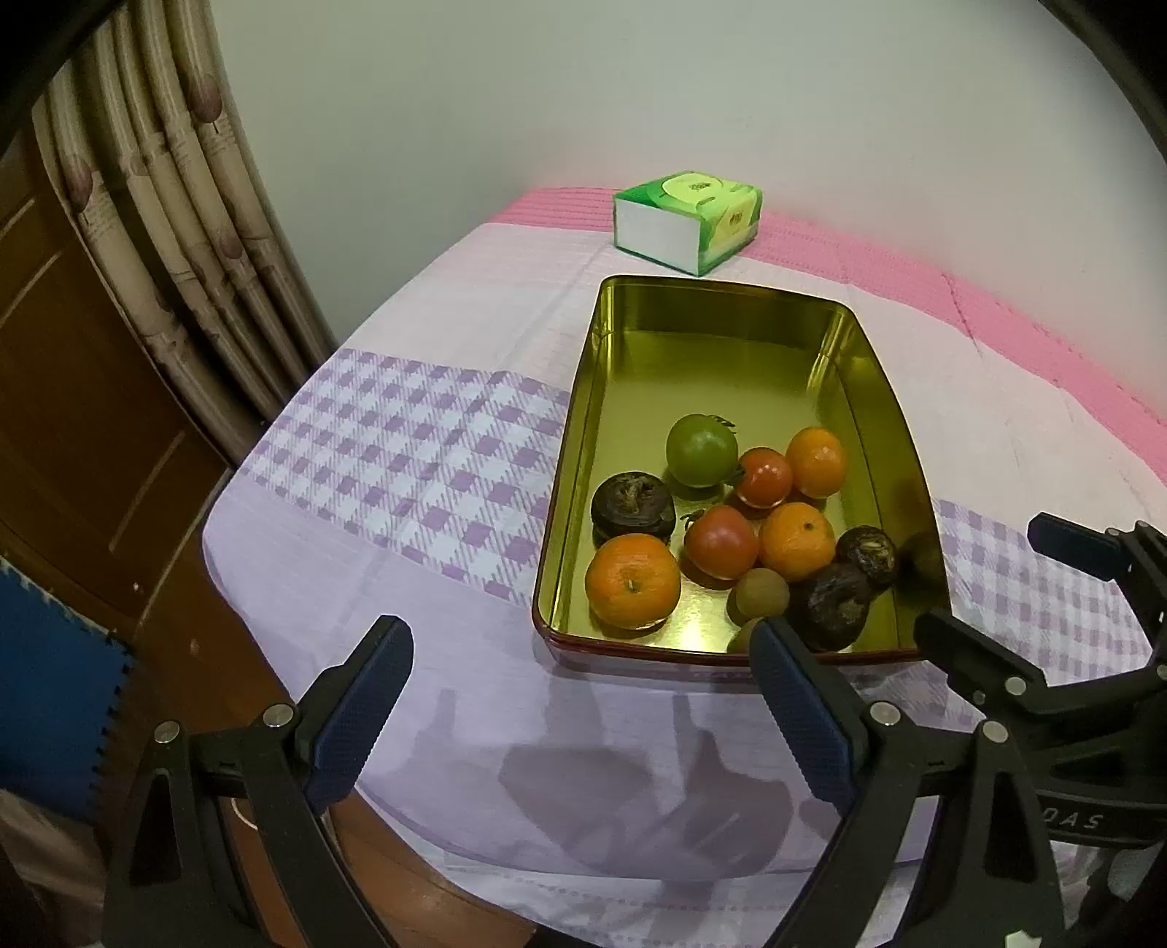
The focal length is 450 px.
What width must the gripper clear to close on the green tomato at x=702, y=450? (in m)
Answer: 0.037
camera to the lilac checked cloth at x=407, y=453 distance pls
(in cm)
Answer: 26.4
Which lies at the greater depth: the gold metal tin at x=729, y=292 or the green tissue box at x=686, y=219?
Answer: green tissue box
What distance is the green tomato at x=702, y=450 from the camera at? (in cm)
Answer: 21.3
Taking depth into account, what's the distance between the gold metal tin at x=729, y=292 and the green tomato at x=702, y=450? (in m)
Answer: 0.131
